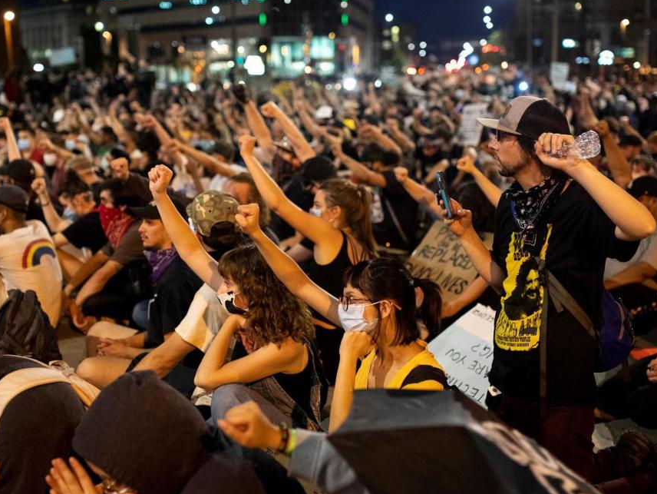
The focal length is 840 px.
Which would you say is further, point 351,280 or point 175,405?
point 351,280

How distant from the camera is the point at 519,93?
2785 centimetres

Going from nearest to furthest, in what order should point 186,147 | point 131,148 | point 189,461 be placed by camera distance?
1. point 189,461
2. point 186,147
3. point 131,148

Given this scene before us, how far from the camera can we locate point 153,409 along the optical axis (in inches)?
103

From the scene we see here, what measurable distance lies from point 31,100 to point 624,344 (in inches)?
1094

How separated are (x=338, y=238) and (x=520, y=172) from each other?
7.58ft

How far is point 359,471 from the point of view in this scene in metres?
2.05

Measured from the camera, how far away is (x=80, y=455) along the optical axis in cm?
284

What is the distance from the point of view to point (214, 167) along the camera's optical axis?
9.10 m

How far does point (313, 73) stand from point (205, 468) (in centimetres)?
7793

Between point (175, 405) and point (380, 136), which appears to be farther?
point (380, 136)

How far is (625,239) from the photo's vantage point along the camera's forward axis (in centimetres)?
329

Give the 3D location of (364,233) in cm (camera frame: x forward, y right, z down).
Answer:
(587, 25, -9)

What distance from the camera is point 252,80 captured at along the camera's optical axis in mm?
58801

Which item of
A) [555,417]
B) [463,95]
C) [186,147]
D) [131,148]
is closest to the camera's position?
[555,417]

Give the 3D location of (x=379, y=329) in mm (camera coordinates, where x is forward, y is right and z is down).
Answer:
(3843, 231, 373)

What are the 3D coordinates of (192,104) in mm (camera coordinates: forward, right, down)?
(26740, -4408, -4619)

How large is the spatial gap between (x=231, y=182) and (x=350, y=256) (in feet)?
5.95

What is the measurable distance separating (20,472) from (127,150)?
32.4ft

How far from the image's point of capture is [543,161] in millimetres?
3134

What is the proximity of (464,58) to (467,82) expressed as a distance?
109ft

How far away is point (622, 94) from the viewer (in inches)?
990

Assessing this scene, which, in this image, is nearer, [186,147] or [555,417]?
[555,417]
